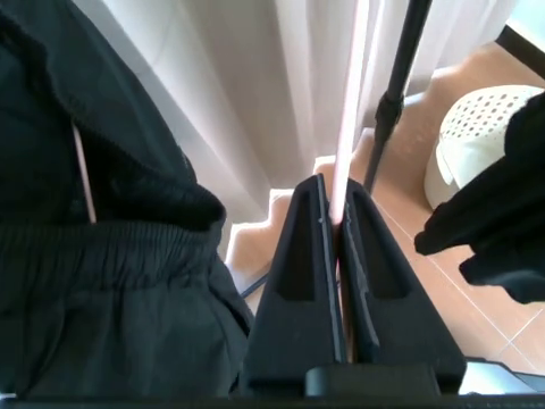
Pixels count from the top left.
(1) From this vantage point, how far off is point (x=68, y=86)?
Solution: It's 27.0 cm away.
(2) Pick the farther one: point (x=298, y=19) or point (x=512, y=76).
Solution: Point (x=512, y=76) is deeper.
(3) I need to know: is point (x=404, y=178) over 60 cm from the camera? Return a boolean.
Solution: True
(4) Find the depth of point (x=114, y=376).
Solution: Depth: 20.8 cm.
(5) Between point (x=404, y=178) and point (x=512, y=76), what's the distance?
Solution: Around 58.2 cm.
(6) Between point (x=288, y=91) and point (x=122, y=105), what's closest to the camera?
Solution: Point (x=122, y=105), it seems.
